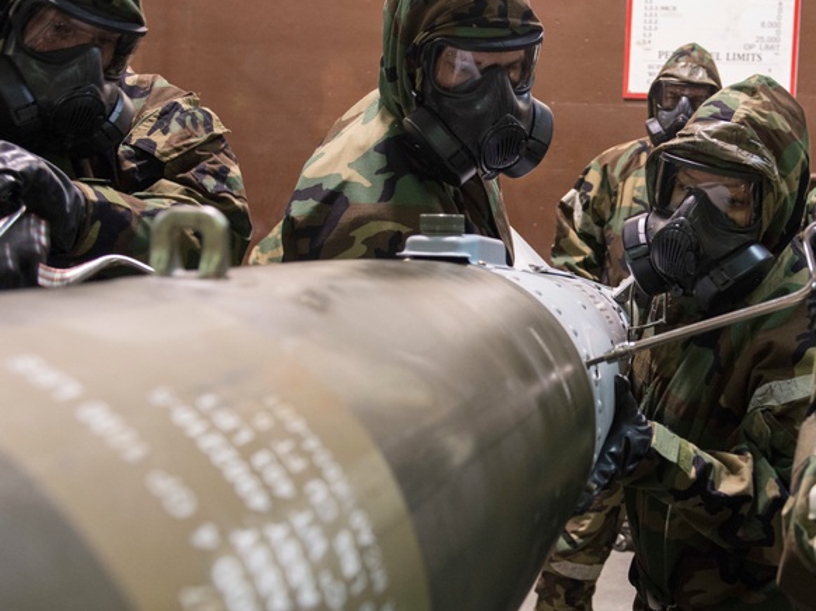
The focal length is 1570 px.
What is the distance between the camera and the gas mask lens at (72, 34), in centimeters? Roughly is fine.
226 cm.
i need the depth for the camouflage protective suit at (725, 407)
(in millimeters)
2347 mm.
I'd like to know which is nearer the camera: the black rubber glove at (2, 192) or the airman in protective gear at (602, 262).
The black rubber glove.
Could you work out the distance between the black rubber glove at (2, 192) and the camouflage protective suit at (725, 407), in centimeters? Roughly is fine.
106 cm.
